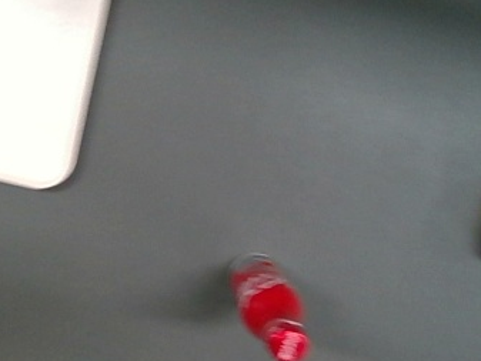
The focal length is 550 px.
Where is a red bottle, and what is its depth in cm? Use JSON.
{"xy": [267, 304], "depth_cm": 44.9}
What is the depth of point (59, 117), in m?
0.555
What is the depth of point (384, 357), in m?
0.600
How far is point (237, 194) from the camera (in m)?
0.570
